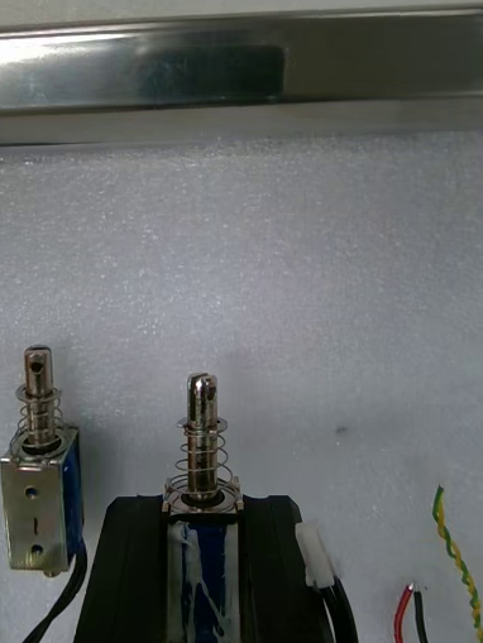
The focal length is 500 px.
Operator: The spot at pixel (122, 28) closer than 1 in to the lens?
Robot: No.
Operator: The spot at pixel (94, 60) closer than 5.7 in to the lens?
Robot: Yes.
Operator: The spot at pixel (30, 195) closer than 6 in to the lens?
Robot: Yes.
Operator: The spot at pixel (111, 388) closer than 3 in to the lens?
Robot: No.
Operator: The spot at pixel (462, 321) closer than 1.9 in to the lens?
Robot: No.
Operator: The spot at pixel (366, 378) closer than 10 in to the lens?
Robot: Yes.
